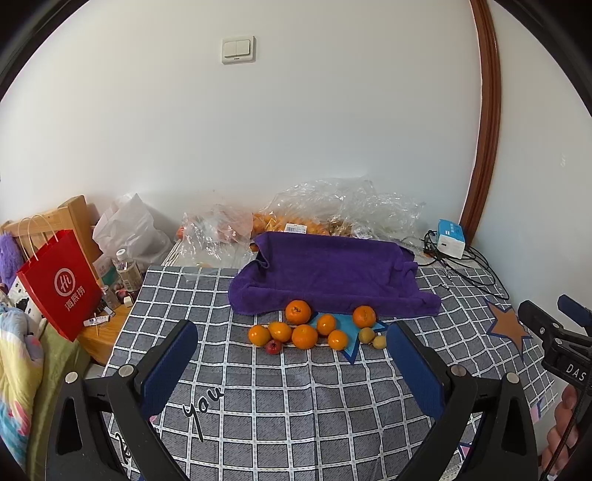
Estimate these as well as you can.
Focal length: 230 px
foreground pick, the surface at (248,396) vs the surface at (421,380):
surface at (421,380)
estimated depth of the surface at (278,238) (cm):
54
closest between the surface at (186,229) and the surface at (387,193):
surface at (186,229)
